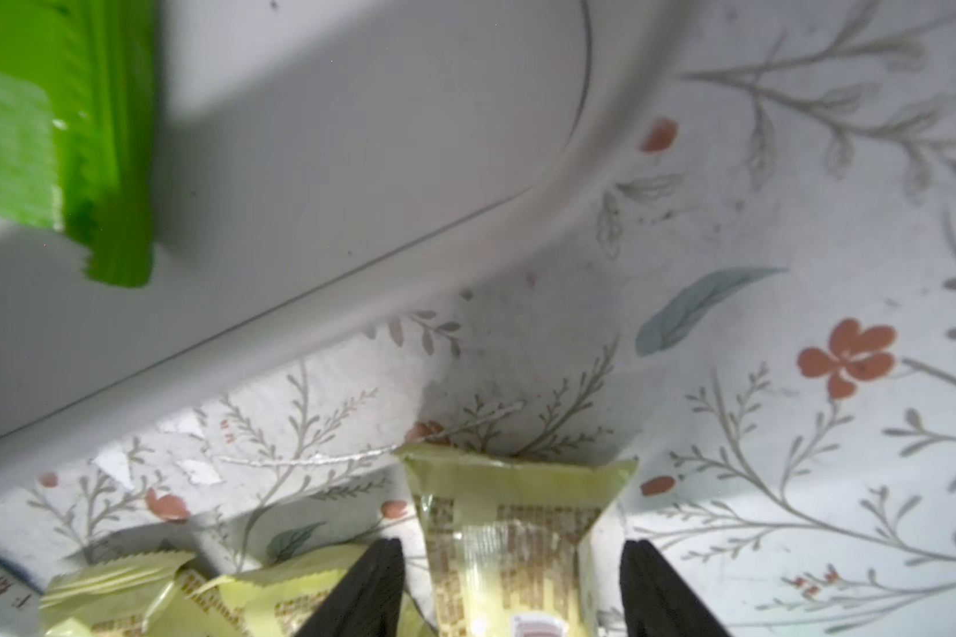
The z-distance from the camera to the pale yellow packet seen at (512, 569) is 9.4 cm.
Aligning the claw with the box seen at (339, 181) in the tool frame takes 3.3 cm to the left and 8.0 cm up.
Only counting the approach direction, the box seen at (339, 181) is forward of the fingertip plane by 1.4 cm.
